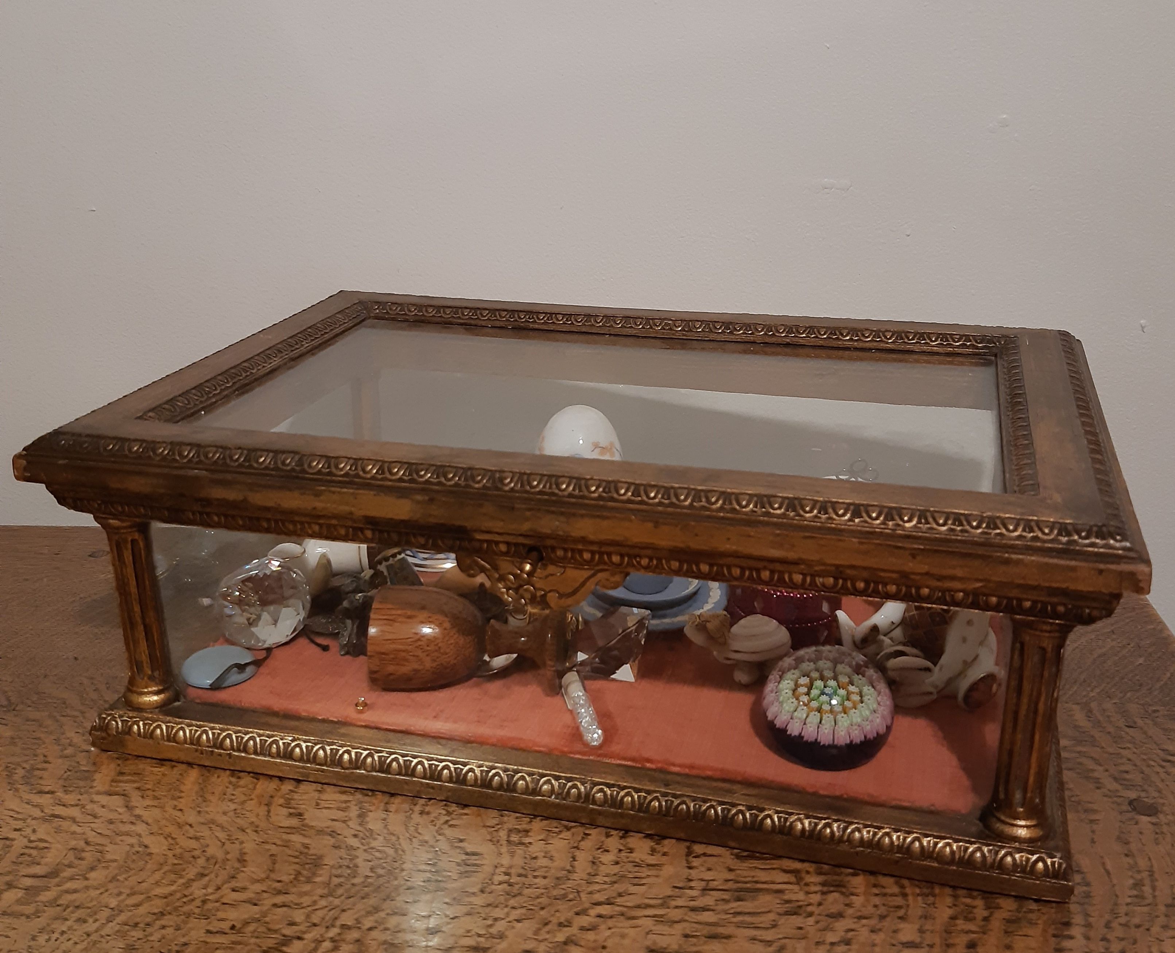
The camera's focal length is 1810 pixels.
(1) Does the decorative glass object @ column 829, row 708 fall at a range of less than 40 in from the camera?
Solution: Yes
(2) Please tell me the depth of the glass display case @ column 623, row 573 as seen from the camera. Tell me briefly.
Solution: That's 30.8 in.
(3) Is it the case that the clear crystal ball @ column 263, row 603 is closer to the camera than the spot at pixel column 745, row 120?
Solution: Yes
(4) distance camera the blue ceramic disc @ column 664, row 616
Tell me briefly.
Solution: It's roughly 35.7 in from the lens.
